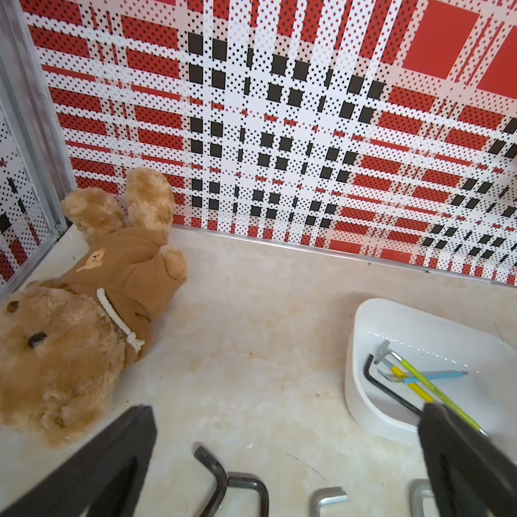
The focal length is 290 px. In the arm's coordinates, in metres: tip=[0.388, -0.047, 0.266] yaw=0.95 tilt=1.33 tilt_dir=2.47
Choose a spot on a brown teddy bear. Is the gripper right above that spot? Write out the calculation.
Brown teddy bear: pixel (73, 327)
Where the gripper would land: below the picture
Offset right in the picture: about -0.167 m
Offset up in the picture: about 0.123 m
Picture right, in the arm's axes = (cos(yaw), sin(yaw)) = (cos(0.95), sin(0.95)) = (0.582, 0.813)
Picture up, in the arm's axes = (-sin(yaw), cos(yaw)) = (-0.813, 0.582)
Move = offset right * picture right + offset up * picture up = -0.167 * (0.582, 0.813) + 0.123 * (-0.813, 0.582) = (-0.197, -0.064) m
Target = tip + move = (0.388, -0.047) + (-0.197, -0.064) = (0.191, -0.111) m
Distance to move = sqrt((-0.197)^2 + (-0.064)^2) = 0.207 m
Lined up (within 0.02 m)? 0.207 >= 0.02, so no
